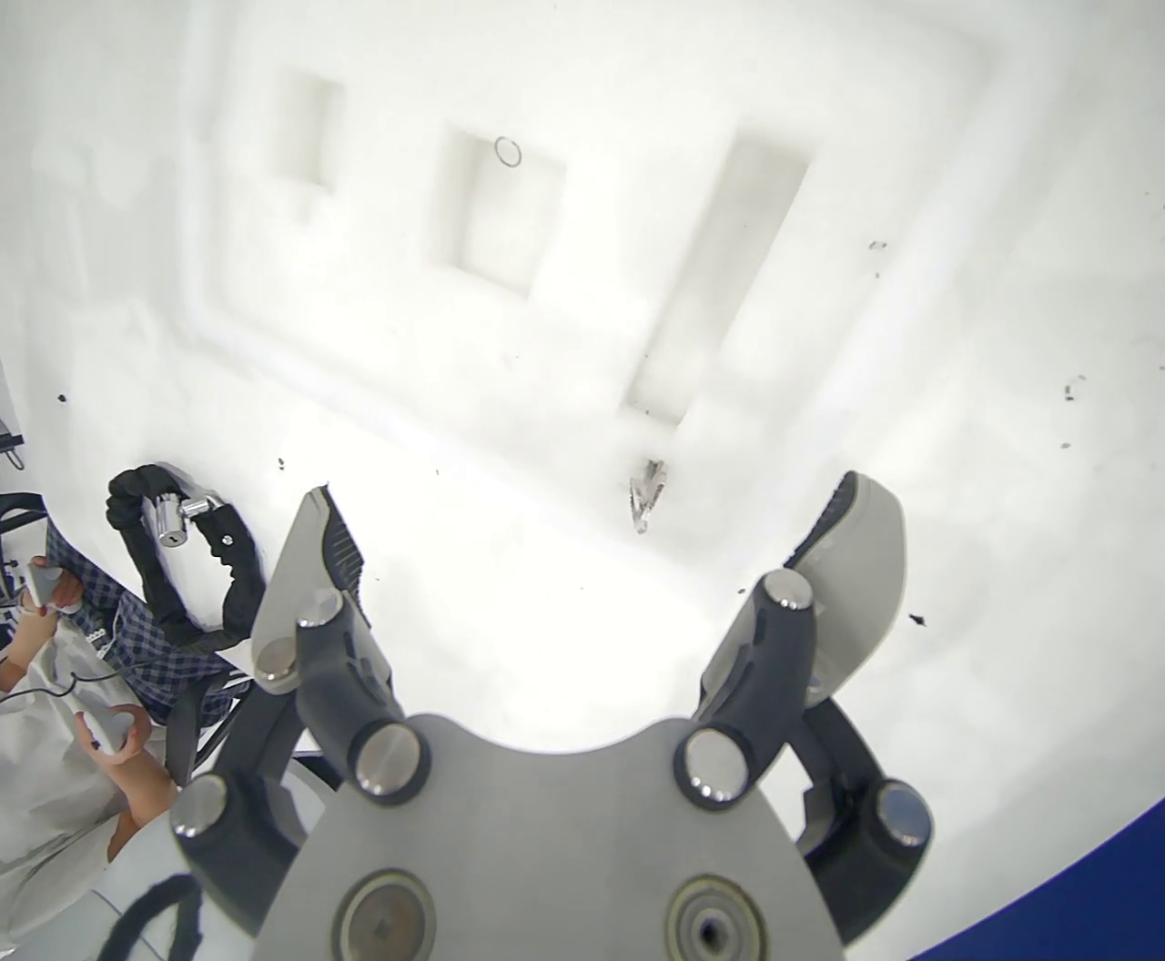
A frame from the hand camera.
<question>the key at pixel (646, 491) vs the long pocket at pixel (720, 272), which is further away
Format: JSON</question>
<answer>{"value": "key"}</answer>
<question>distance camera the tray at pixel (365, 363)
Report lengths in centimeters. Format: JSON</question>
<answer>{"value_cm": 19.7}</answer>
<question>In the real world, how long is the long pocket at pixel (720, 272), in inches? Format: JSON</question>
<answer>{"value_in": 3.6}</answer>
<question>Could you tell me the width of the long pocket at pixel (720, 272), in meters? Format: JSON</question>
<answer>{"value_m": 0.023}</answer>
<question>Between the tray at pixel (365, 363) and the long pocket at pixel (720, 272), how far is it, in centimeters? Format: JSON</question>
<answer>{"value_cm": 15.5}</answer>
